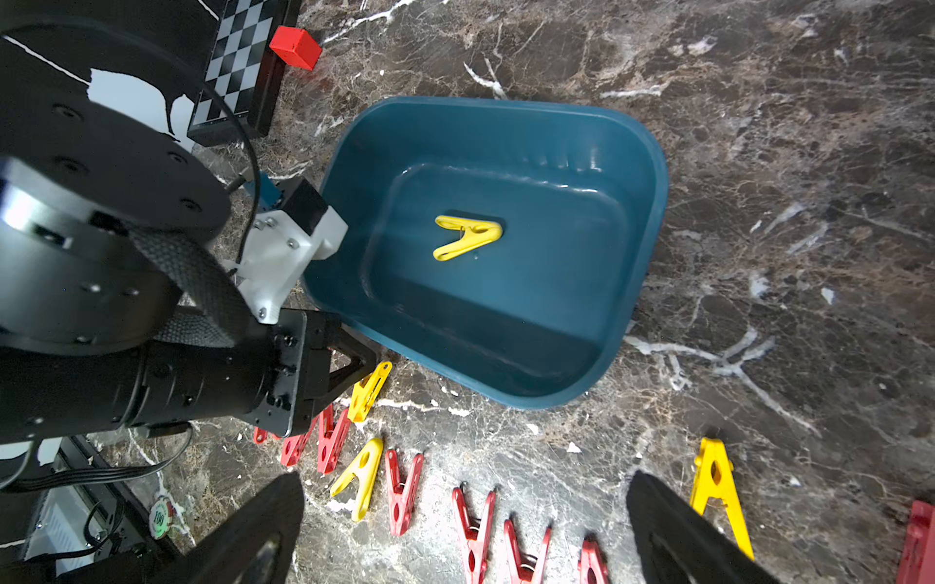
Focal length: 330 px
Work out how the tool tip must move in its own frame to touch the yellow clothespin @ (478, 232). (Unit: inches) Use signs: + is right and down and forward.
Answer:
0.4, -0.6, 7.8
Where does the red clothespin @ (475, 534) sit relative to the end effector, in its frame, along all three axes (inches)? Positive means right and down and forward.
Answer:
0.3, 6.0, 3.0
